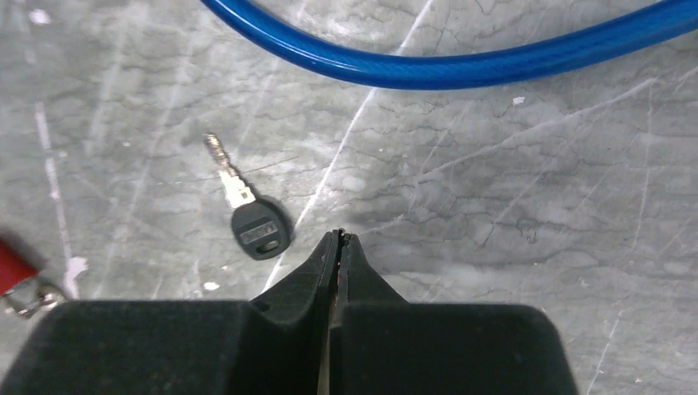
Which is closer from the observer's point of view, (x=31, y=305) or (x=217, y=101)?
(x=217, y=101)

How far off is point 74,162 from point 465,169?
18.7cm

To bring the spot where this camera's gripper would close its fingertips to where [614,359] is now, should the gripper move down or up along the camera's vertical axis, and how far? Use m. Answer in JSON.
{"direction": "down", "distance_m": 0.060}

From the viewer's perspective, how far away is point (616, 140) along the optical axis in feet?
0.45

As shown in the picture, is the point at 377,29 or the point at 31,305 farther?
the point at 31,305

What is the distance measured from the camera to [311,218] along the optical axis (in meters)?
0.17

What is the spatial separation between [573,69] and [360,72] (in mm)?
75

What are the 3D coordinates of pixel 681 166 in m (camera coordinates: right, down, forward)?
(0.127, -0.011, 0.137)

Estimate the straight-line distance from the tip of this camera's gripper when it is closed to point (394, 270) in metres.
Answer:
0.04

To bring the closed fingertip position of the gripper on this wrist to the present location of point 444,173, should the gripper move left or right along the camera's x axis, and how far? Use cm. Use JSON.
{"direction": "right", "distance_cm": 4.3}

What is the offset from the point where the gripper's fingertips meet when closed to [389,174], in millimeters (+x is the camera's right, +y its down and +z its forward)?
(21, -28, 6)

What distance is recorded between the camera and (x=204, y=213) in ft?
0.57

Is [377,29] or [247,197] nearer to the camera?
[377,29]

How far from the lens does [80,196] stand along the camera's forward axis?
0.18 metres

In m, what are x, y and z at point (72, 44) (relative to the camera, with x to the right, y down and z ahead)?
(-0.124, -0.066, 0.154)

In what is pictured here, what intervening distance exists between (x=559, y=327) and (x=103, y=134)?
0.773 feet

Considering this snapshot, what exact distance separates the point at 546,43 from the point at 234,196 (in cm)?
14.1

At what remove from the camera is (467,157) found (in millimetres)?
148

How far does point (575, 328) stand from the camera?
16.8cm

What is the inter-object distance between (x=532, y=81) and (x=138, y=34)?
0.16m

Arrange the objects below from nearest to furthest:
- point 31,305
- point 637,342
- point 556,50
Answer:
point 556,50 → point 637,342 → point 31,305

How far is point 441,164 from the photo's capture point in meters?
0.15

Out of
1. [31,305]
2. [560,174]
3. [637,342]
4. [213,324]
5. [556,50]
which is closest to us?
[213,324]

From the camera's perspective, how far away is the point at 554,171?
5.69 inches

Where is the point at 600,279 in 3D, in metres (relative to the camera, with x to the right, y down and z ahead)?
(0.109, 0.037, 0.158)

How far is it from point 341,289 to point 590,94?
120mm

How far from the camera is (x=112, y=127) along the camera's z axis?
166 millimetres
